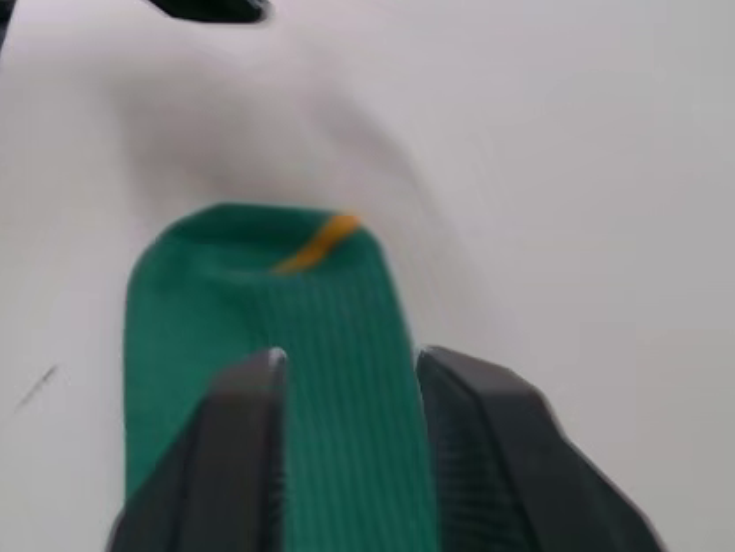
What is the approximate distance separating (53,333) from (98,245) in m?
0.040

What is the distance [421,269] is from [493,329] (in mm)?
32

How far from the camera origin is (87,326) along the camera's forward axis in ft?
0.698

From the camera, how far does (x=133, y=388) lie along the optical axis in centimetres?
18.9

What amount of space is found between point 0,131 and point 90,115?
0.134 ft

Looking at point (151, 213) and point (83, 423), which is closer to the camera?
point (83, 423)

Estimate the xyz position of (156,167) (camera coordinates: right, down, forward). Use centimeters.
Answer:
(-8.4, -4.3, 26.9)

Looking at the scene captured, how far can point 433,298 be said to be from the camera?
21.9cm

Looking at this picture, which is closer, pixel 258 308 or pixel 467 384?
pixel 467 384

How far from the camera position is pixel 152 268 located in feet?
0.713

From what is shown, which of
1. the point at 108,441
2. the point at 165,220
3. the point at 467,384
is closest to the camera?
the point at 467,384

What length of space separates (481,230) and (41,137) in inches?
7.54

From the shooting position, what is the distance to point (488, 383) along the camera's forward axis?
3.23 inches

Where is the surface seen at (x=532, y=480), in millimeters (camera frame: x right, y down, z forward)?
(16, 19, 67)

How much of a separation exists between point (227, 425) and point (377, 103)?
9.36 inches

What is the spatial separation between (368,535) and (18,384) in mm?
115

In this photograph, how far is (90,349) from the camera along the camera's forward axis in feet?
0.678

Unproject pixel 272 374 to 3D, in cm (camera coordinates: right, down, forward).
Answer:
(-1.2, 1.2, 8.4)

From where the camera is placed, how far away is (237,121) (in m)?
0.288

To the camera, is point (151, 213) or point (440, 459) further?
point (151, 213)

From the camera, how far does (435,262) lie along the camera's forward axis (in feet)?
0.752

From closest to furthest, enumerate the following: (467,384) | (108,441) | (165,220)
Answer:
(467,384) < (108,441) < (165,220)

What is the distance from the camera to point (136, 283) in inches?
8.44
